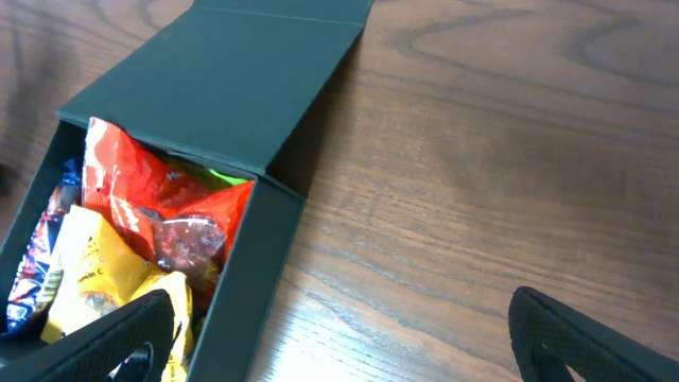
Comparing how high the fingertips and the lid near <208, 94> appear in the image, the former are lower.
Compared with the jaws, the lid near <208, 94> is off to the left.
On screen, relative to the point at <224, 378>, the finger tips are higher.
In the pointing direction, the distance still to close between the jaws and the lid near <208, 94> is 0.20 m.
